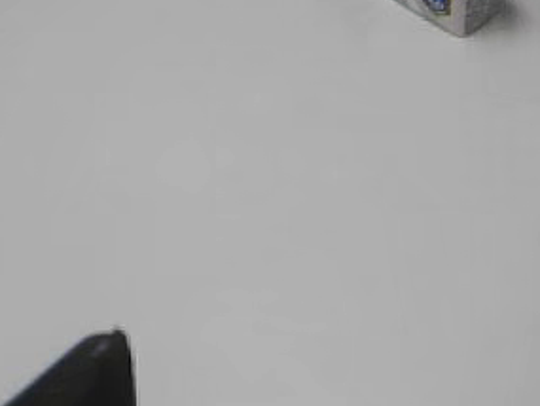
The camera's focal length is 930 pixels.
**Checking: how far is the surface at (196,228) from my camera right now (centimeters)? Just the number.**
43.8

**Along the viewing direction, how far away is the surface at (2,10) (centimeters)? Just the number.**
57.3

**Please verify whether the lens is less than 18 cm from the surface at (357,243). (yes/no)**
No

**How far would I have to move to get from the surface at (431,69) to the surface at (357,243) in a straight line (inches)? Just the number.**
4.9

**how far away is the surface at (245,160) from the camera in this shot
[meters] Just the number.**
0.463

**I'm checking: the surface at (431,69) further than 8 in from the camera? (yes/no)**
Yes

